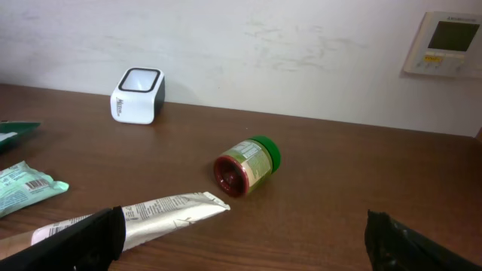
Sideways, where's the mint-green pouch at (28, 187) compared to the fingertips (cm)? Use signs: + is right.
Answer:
-26.2
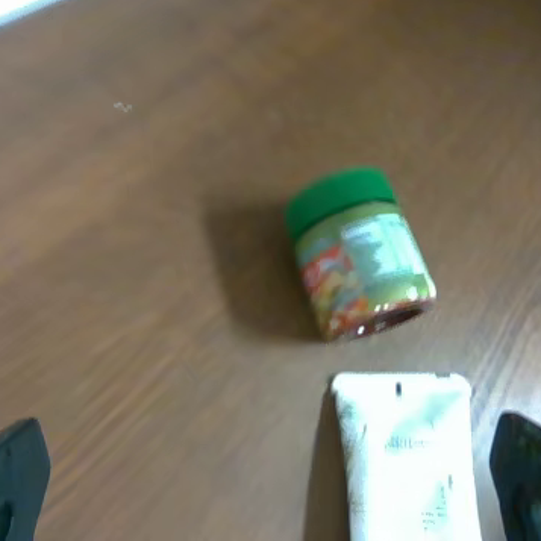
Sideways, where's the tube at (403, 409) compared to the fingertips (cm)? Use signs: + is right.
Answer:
7.2
